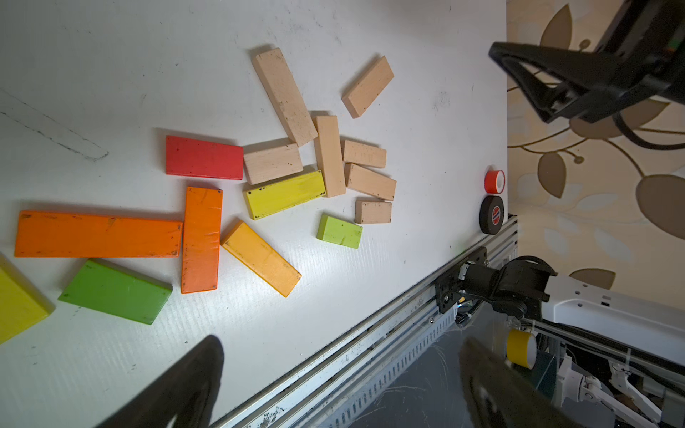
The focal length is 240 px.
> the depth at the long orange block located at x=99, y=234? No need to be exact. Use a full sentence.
From the viewpoint of this photo, the long orange block located at x=99, y=234 is 7 inches away.
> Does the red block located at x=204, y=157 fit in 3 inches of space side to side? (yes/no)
yes
